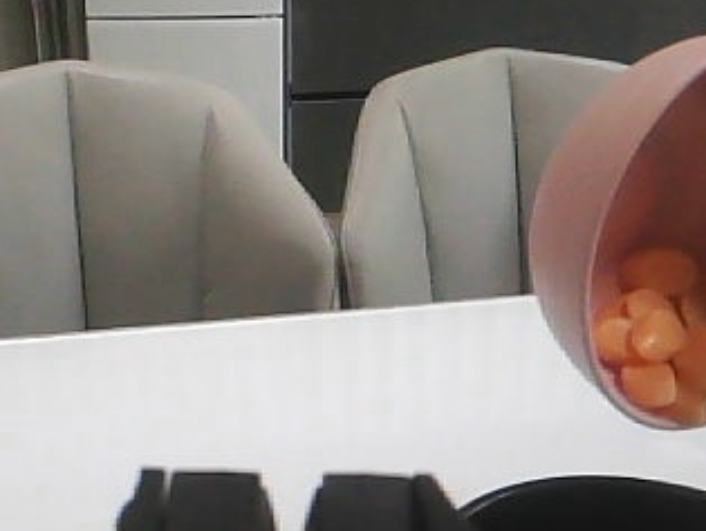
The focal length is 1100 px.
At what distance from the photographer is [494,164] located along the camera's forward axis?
3.970ft

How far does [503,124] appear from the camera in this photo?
1.219 metres

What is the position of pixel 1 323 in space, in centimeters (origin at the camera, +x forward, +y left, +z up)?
(105.0, 34.0, -5.6)

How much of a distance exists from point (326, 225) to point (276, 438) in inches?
15.96

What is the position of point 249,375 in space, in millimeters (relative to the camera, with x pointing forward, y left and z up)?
(797, 75, -80)

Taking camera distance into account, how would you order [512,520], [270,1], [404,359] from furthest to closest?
[270,1], [404,359], [512,520]

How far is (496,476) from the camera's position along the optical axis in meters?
0.670

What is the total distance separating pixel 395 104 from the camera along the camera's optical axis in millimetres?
1175

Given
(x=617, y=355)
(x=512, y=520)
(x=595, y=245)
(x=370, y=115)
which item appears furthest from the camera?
(x=370, y=115)

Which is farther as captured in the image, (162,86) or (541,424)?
(162,86)

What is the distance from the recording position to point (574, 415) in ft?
2.455

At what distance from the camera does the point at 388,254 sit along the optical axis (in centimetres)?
110.7

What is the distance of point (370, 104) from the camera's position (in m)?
1.192

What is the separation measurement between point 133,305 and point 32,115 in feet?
0.693

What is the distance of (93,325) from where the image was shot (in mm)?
1107

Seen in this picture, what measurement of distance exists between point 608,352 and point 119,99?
819 millimetres

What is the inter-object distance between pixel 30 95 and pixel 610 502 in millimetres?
768

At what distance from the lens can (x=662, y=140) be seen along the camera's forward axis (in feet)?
1.298

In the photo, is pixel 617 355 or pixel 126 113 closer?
pixel 617 355

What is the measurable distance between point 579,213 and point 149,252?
806 millimetres

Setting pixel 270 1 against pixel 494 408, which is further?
pixel 270 1

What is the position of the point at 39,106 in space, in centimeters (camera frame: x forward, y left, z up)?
(107.6, 30.9, 15.6)

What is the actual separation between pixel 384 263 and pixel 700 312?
0.716 m
